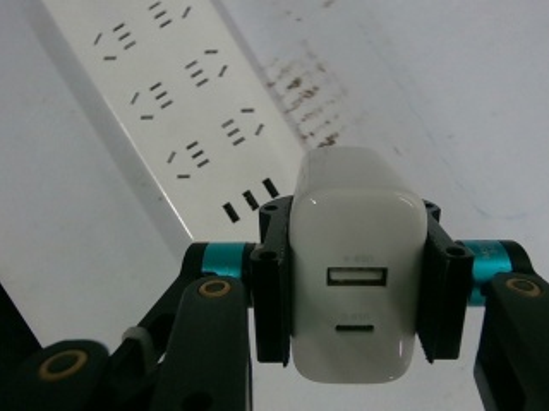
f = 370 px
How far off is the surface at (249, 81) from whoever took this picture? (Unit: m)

0.228

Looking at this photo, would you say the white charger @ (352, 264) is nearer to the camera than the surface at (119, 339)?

Yes

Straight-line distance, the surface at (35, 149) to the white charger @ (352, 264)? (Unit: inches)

10.2

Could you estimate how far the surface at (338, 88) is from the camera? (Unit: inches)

9.9

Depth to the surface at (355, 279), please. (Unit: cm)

8.6

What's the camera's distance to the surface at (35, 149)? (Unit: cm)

26.5

